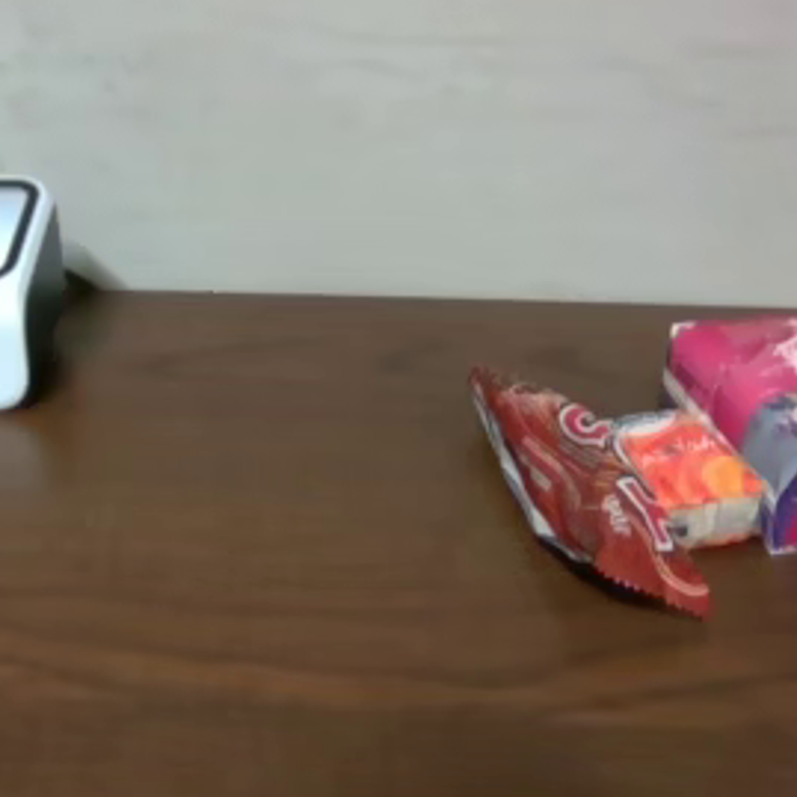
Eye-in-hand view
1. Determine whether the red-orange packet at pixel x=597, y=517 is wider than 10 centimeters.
No.
